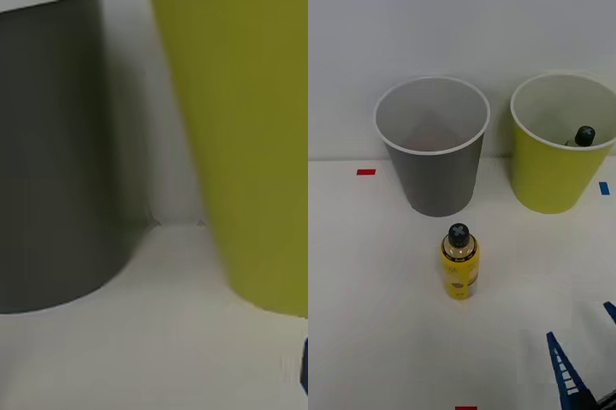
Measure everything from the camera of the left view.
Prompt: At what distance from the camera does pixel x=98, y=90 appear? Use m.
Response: The camera is 0.483 metres from pixel x=98, y=90.

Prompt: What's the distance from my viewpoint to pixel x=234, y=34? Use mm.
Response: Maybe 361 millimetres.

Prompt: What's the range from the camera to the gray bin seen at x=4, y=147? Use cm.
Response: Roughly 43.7 centimetres.

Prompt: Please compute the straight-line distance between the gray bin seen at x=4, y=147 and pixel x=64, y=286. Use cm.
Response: Somewhere around 12.5 centimetres.

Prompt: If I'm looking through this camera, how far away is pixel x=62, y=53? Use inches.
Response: Approximately 17.2 inches.

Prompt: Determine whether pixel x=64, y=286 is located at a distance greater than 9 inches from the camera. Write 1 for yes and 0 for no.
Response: 1

